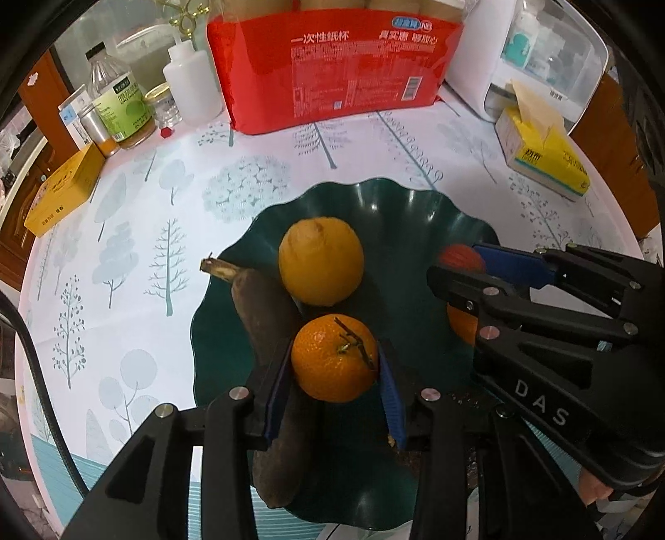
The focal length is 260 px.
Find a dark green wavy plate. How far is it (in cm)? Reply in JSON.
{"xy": [382, 208], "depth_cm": 18.6}
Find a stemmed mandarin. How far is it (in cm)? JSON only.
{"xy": [335, 364], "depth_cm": 9.5}
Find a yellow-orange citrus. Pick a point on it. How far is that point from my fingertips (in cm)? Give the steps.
Where the fingertips would meet: at (330, 348), depth ≈ 13.1 cm
Yellow-orange citrus: at (320, 261), depth ≈ 13.3 cm
Forward = object depth - fingertip depth = 13.3 - 13.1 = 0.2 cm
Right of the fingertips ≈ -0.5 cm
Down from the fingertips ≈ -4.5 cm
Distance = √(forward² + right² + down²) = √(0.2² + (-0.5)² + (-4.5)²) = 4.5 cm
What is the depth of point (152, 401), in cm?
14.6
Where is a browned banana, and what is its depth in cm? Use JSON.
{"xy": [266, 316], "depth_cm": 13.9}
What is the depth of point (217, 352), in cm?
14.2
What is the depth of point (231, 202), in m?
0.213
